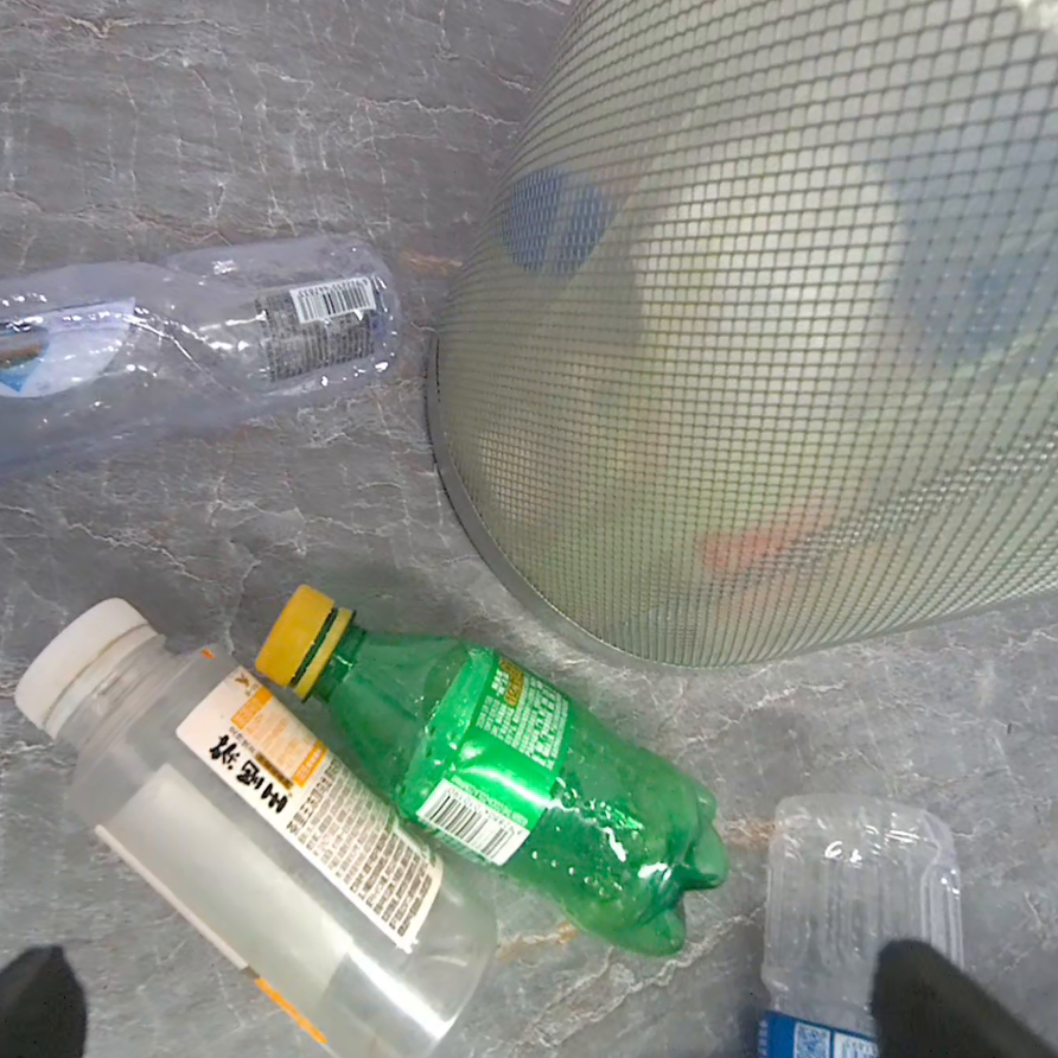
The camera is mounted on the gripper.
**Question:** Asked which side of the white-labelled bottle at 235,811 the back green bottle at 496,763 is on, which answer would be the truth, right or left?
**Answer:** right

**Question:** If a pan meant to centre the white-labelled bottle at 235,811 went the wrong way, which edge of the view would the white-labelled bottle at 235,811 drift toward, right or left?
**Answer:** left

